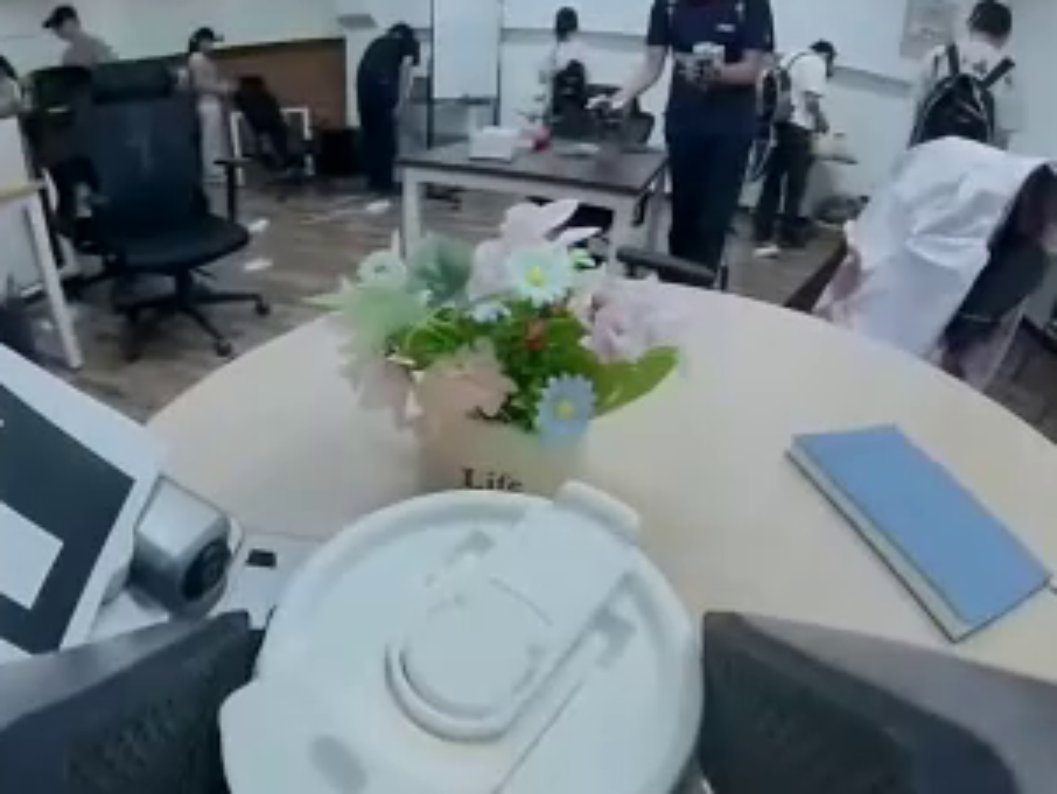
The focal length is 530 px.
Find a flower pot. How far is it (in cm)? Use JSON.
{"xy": [467, 452], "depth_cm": 33.7}
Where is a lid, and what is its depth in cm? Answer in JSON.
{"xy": [474, 701], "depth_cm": 7.2}
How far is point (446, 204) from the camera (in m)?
4.286
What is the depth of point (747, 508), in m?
0.378
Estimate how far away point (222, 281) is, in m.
2.711
